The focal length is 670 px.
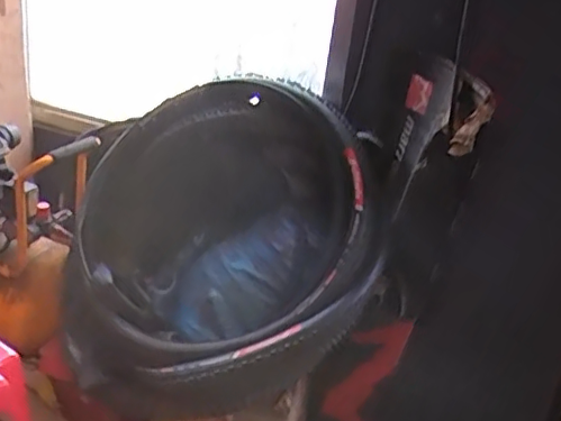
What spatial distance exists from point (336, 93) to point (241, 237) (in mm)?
386

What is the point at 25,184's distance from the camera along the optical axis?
1475 mm

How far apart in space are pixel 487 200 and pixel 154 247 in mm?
780

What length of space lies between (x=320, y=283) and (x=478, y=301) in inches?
14.92

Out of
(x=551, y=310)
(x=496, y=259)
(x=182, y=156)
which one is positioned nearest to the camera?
(x=496, y=259)

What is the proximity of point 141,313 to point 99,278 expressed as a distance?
130 mm

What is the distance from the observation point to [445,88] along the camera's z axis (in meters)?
1.257

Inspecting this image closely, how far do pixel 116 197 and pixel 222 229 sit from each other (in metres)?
0.295

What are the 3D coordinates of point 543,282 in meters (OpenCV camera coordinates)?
(0.543, 0.148, 1.401)

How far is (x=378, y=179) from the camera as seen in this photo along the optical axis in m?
1.440

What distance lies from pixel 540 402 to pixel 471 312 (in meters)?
0.297

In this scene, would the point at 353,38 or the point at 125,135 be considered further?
the point at 125,135

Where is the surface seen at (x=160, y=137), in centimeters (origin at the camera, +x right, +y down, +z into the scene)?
(-27.9, -17.0, 155.7)

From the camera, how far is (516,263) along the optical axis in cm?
131.2

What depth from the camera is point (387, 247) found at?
4.955 feet

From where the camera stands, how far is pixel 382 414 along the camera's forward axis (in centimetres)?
172.8

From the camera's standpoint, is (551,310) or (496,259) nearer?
(496,259)

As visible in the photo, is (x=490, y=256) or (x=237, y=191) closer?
(x=490, y=256)

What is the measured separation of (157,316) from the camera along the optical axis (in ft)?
4.568

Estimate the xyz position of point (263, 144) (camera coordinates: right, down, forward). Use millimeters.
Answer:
(-37, -144, 1461)

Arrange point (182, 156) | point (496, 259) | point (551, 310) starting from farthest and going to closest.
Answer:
point (182, 156)
point (551, 310)
point (496, 259)

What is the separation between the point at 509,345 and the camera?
4.974 ft

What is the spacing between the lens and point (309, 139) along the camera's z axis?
4.640 ft
